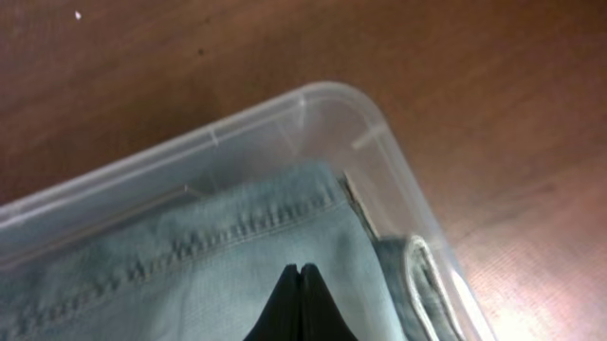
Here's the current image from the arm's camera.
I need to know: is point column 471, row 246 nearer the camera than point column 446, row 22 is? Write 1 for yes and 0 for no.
1

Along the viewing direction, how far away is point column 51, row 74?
26.5 cm

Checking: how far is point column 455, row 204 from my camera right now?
28.3 cm

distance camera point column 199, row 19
29.1 cm

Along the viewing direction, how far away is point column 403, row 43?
31.1 cm

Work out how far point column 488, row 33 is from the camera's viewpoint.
32.6 cm

